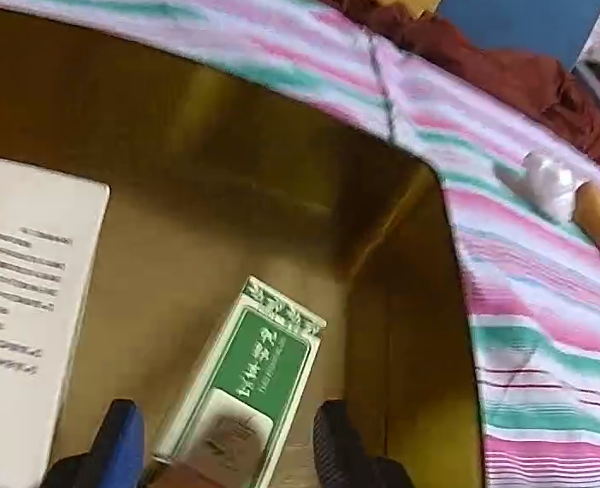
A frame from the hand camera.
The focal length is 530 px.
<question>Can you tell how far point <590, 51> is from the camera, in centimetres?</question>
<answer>about 117.3 cm</answer>
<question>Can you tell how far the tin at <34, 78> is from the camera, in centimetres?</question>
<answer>about 21.2 cm</answer>
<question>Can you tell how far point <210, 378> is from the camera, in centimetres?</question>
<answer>about 14.3 cm</answer>
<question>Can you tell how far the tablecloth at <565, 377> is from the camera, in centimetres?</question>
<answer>about 26.4 cm</answer>
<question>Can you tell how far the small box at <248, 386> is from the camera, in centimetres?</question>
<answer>about 14.6 cm</answer>
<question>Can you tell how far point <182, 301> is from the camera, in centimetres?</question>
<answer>about 19.4 cm</answer>
